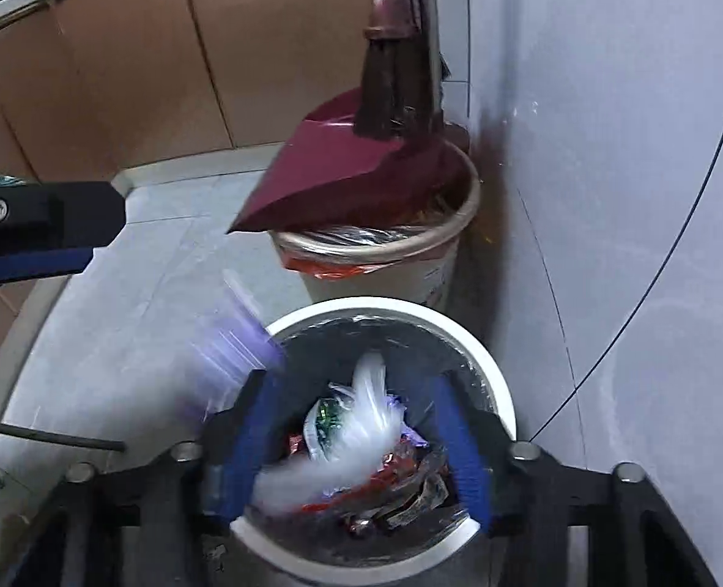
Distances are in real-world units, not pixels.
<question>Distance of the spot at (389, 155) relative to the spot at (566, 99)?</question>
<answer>176 mm or so.</answer>
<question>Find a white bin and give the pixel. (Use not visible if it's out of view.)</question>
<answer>(490, 366)</answer>
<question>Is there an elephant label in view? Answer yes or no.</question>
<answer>No.</answer>
